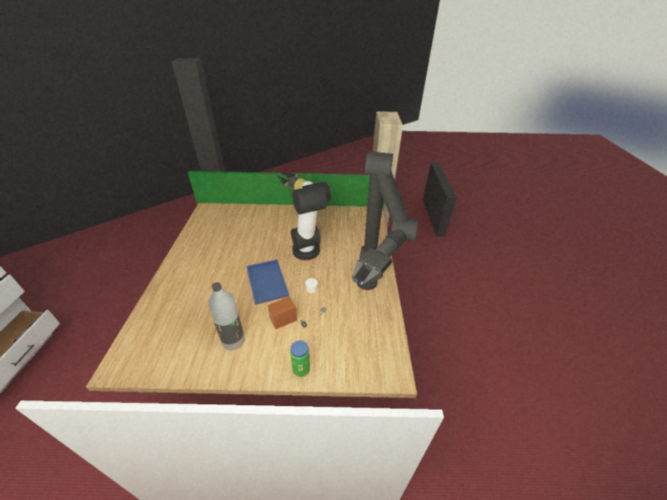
range to the bottle near (226, 317): 3.7 feet
lens-to-point at (36, 417) distance: 3.0 feet
camera-to-box near (282, 312) distance: 4.2 feet
the jar near (300, 358)/the tray near (267, 282) farther from lens: the tray
the point at (268, 290) depth: 4.8 feet
